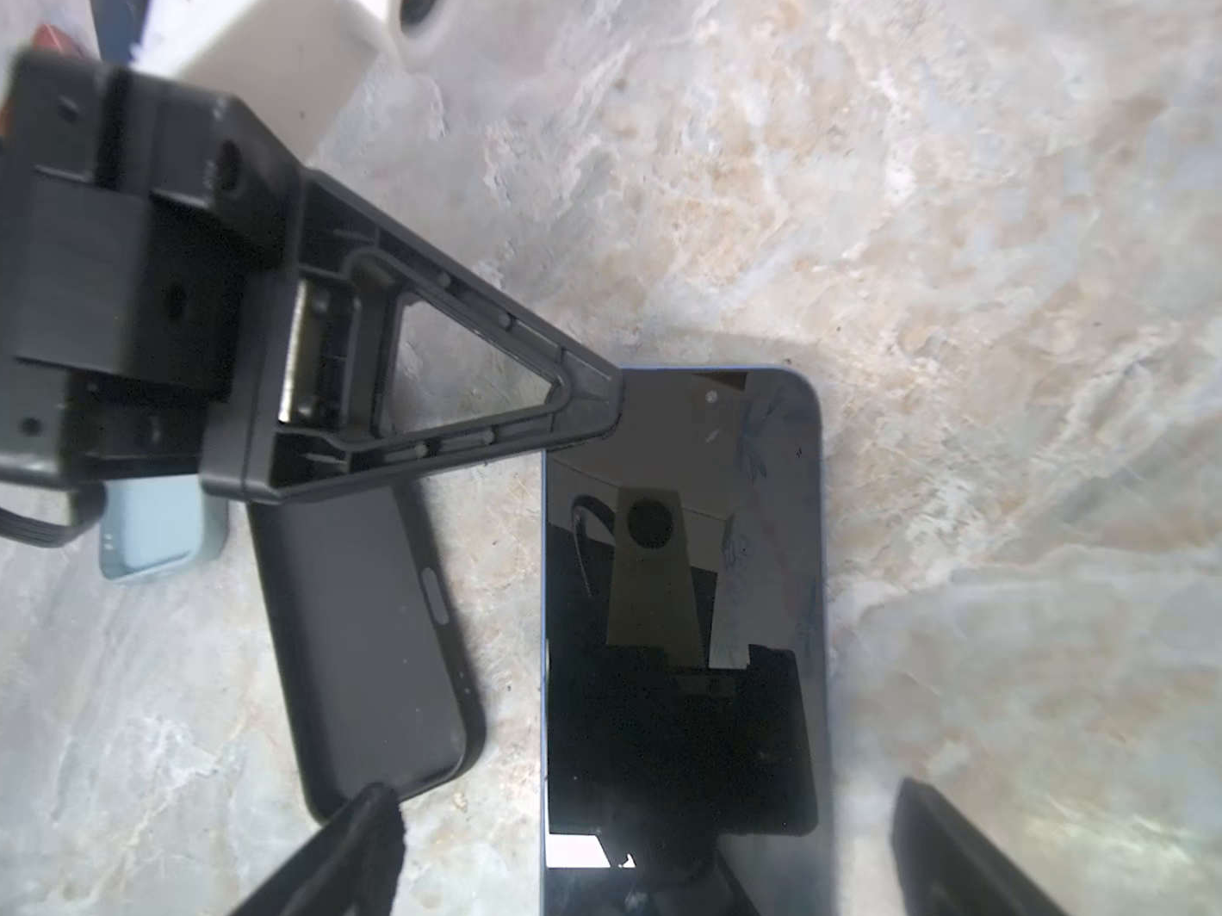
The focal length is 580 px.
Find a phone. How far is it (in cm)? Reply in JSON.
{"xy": [688, 838], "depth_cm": 14.9}
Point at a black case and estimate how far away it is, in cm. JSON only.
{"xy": [367, 638], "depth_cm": 20.9}
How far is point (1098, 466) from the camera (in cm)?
13.4
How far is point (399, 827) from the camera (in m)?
0.096
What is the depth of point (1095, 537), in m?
0.133
